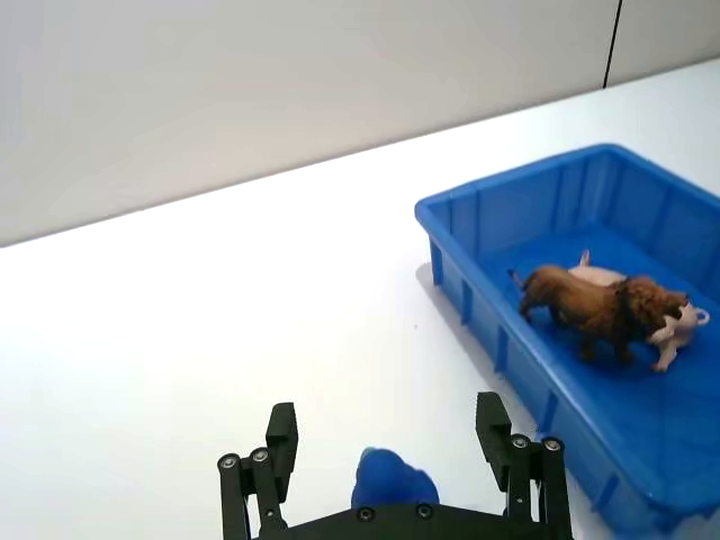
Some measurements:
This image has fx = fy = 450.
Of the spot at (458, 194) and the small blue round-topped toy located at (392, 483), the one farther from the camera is the spot at (458, 194).
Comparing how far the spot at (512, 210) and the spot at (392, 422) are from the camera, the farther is the spot at (512, 210).
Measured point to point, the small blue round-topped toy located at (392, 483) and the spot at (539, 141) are 44.5 cm apart.
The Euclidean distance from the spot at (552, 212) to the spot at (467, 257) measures 14.4 cm.
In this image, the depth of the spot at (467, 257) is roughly 27.0 cm.
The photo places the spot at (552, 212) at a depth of 37.0 cm.
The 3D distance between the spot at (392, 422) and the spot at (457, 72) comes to 44.1 cm.
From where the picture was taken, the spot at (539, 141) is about 51.8 cm away.
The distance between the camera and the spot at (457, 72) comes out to 54.5 cm.
